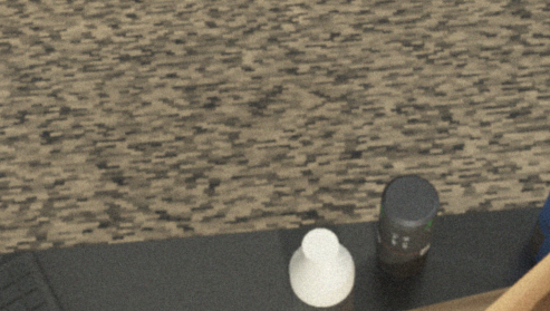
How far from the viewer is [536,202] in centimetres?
194.4

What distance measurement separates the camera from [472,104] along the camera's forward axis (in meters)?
2.08

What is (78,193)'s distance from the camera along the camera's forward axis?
2034 mm

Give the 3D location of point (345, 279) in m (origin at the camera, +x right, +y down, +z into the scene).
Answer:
(0.061, 0.107, 0.746)

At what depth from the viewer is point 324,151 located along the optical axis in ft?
6.71

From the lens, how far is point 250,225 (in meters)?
1.96

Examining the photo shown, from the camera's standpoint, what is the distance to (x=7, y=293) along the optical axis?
2.906 ft

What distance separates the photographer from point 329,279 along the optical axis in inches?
28.91

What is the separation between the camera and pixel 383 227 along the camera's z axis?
0.81 meters

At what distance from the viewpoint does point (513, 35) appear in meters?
2.17

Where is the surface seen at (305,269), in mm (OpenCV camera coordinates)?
(26, 97, 736)
